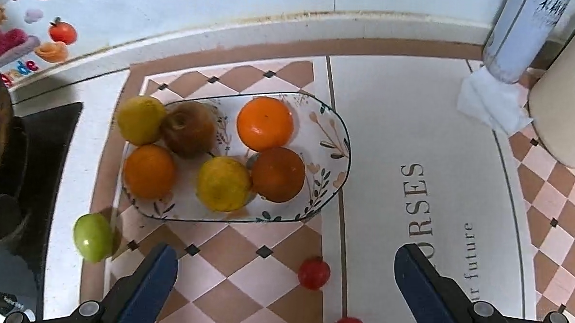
[request] Ignore everything else; how wide is the small red fruit located at (315, 271)?
[reply] 33 millimeters
[request] Using depth, how far is the plate located at (320, 139) from the small red fruit located at (315, 271)?
[reply] 150 millimeters
[request] Estimate depth: the small red fruit located at (315, 271).
[reply] 272 millimeters
